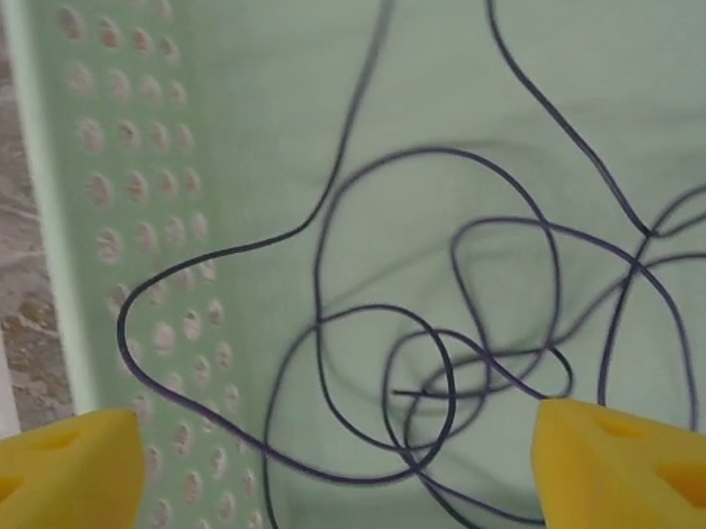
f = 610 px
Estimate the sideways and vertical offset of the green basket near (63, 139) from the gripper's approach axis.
2.6 in left; 0.9 in up
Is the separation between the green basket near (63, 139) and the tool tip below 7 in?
Yes
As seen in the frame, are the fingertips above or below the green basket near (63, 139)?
Below
